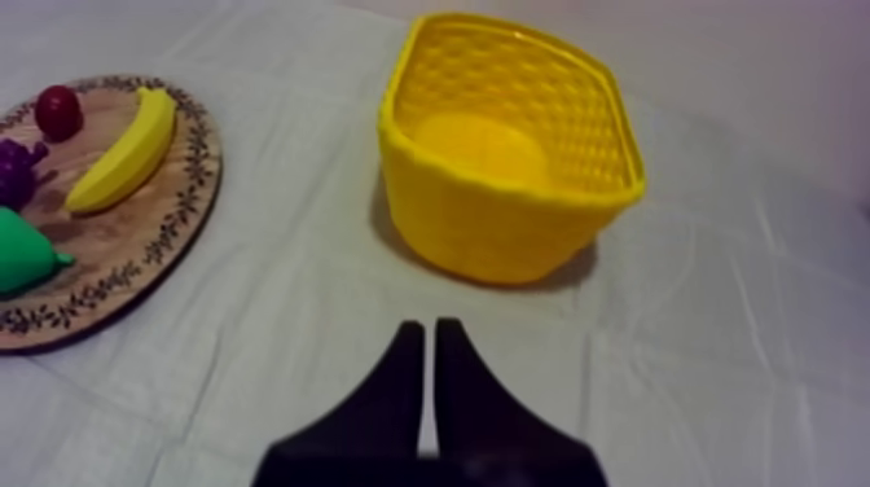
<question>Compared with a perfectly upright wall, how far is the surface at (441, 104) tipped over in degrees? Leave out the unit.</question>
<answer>21</answer>
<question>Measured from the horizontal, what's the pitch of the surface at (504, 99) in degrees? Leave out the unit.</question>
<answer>80</answer>
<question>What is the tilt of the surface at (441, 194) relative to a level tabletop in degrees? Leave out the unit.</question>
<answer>80</answer>
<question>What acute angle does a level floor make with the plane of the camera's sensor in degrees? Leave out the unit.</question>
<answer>40</answer>
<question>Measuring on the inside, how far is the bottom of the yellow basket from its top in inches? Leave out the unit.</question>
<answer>4.2</answer>
